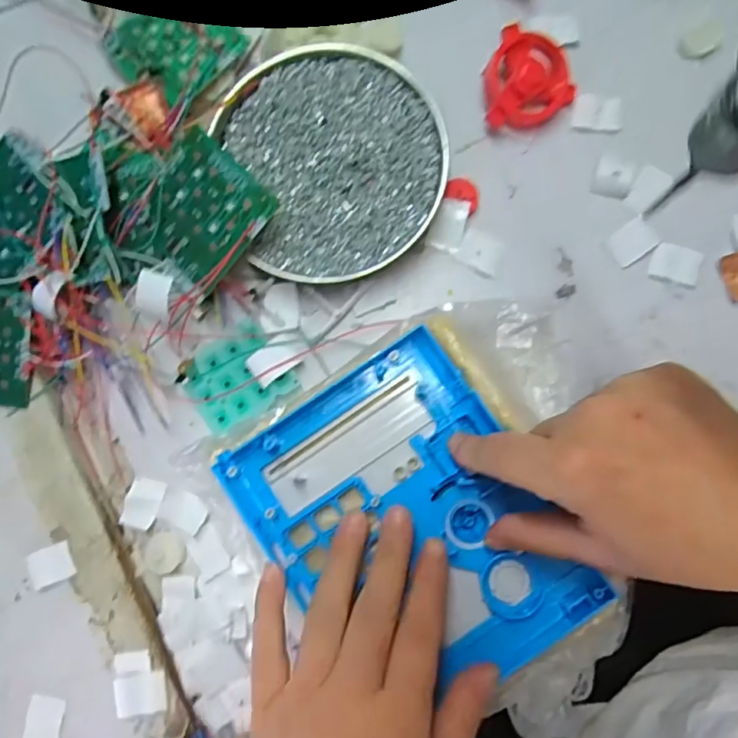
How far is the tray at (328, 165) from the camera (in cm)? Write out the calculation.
Edges: (328, 43), (328, 285)
Real size ~ 14.3 cm
Size in pixels = 285 - 43 = 242 px
Focal length ~ 540 px
Distance = focal length * real size / size in pixels = 540 * 14.3 / 242 = 31.9 cm
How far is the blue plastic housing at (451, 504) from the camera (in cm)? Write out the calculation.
Edges: (315, 395), (512, 676)
Real size ~ 17.5 cm
Size in pixels = sqrt((512 - 315)**2 + (676 - 395)**2) = 343 px
Distance = focal length * real size / size in pixels = 540 * 17.5 / 343 = 27.6 cm
